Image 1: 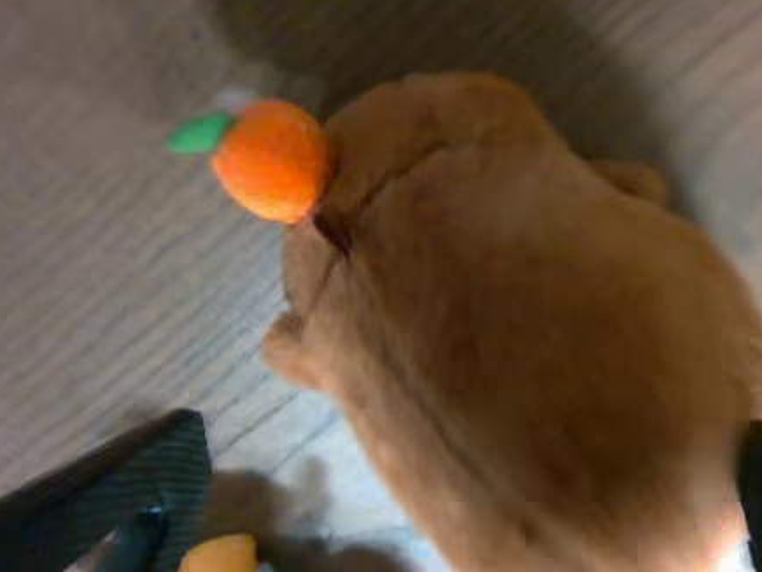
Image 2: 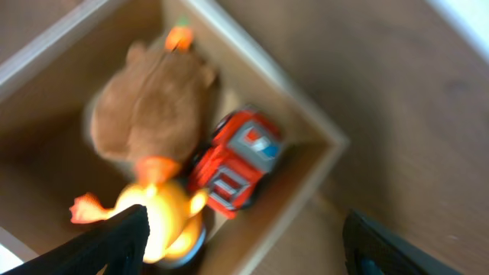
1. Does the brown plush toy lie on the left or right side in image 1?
right
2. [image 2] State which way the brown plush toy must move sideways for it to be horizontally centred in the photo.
right
